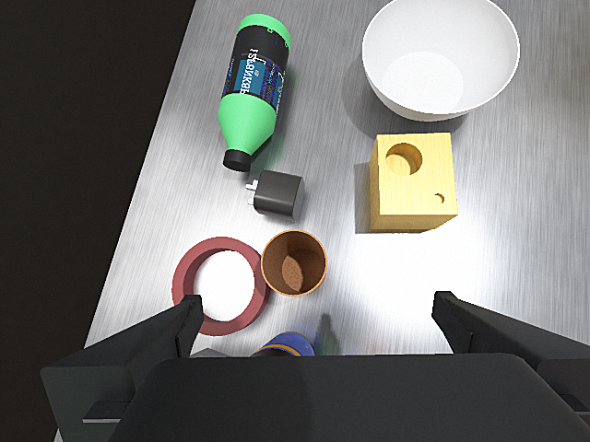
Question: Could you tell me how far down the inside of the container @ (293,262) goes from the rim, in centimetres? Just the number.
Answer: 8.5

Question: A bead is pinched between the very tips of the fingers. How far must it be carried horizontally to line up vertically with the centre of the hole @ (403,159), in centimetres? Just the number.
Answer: 14.7

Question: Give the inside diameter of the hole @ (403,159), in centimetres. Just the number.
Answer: 3.3

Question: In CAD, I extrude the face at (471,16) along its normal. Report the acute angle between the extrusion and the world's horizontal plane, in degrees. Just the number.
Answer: 22

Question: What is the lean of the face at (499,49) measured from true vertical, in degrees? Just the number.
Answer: 23

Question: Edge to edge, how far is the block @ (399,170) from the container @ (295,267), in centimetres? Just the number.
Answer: 6.0

